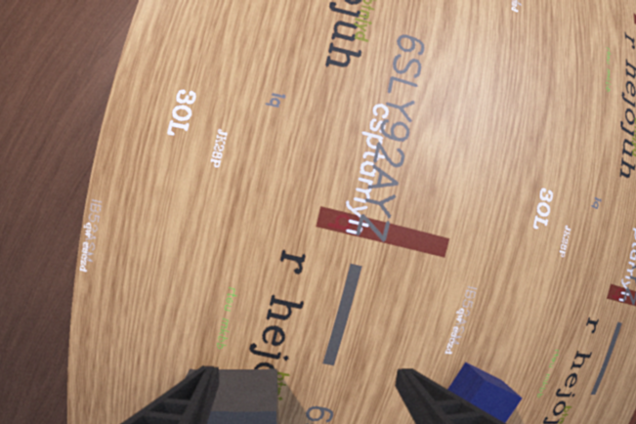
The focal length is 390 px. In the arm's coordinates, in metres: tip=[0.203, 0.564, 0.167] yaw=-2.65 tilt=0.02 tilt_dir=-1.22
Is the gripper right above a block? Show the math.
Block: pixel (242, 422)
Where the gripper would land: (299, 313)
Error right in the image ≈ -0.023 m
Error up in the image ≈ -0.035 m
Image right, in the arm's axes = (cos(yaw), sin(yaw)) = (cos(-2.65), sin(-2.65)) = (-0.882, -0.472)
Image up, in the arm's axes = (-sin(yaw), cos(yaw)) = (0.472, -0.882)
Move = error right × image right + error up × image up = -0.023 × (-0.882, -0.472) + (-0.035) × (0.472, -0.882) = (0.004, 0.042) m
New position = tip + move = (0.203, 0.564) + (0.004, 0.042) = (0.207, 0.606) m
Length of the move = √(0.004² + 0.042²) = 0.042 m
Lined up (within 0.02 m)? 0.042 ≥ 0.02, so no
